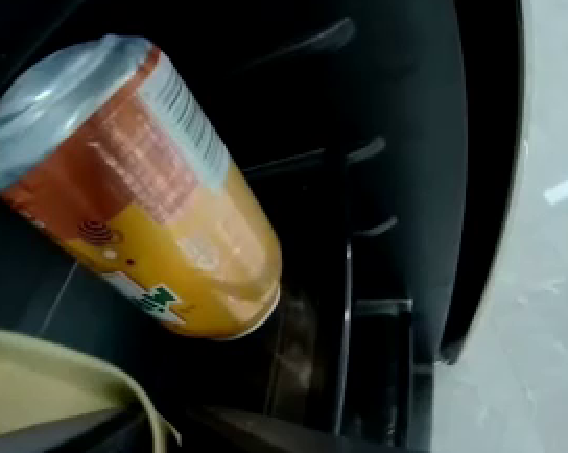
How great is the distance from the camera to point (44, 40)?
5.08 inches

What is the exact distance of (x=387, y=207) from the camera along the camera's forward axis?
22.7cm

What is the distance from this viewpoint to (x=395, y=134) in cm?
18.3

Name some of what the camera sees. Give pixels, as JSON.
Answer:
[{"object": "orange drink can", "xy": [136, 191]}]

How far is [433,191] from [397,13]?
0.377ft

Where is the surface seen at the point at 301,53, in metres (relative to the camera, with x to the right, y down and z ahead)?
(0.012, -0.081, 0.147)

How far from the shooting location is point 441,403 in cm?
43.8

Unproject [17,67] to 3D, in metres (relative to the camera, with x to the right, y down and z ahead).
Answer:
(-0.151, -0.105, 0.136)

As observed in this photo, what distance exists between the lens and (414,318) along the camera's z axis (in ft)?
1.153

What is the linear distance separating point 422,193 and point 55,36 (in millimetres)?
241

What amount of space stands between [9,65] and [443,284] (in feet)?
1.264

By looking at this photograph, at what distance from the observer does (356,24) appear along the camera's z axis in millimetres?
137

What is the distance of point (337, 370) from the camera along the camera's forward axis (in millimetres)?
131

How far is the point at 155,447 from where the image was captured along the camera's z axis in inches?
3.22
